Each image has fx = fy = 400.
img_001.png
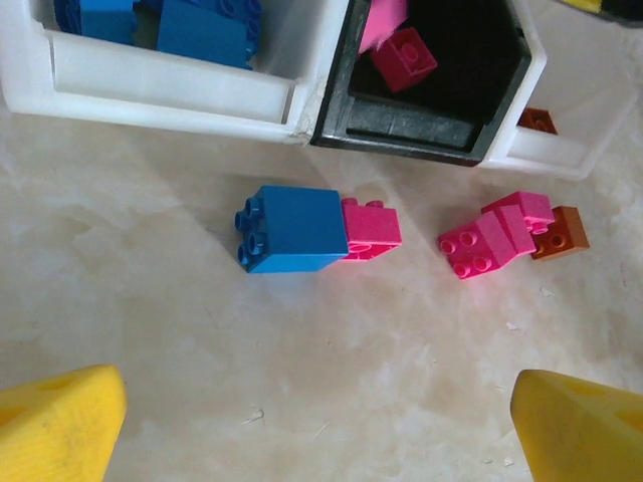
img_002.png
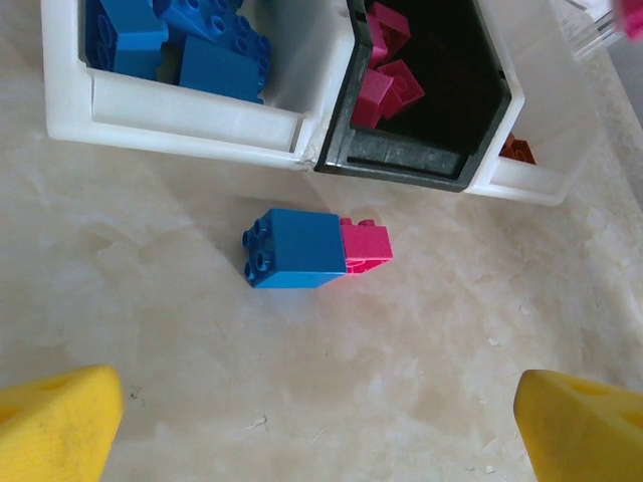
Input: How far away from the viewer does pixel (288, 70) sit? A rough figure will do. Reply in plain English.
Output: It's 22 centimeters away.
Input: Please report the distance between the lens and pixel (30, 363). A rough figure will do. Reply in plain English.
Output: Depth: 15 centimeters.
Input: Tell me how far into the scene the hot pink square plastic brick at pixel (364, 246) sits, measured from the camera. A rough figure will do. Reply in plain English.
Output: Maybe 21 centimeters.
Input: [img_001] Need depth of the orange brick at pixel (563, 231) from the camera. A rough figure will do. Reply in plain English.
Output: Close to 27 centimeters.
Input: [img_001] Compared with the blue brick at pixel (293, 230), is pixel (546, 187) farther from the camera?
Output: yep
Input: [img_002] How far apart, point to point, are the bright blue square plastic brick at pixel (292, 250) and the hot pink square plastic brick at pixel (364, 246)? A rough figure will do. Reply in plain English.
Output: Roughly 4 centimeters in a straight line.
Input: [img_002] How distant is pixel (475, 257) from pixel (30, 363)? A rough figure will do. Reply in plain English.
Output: Approximately 28 centimeters.
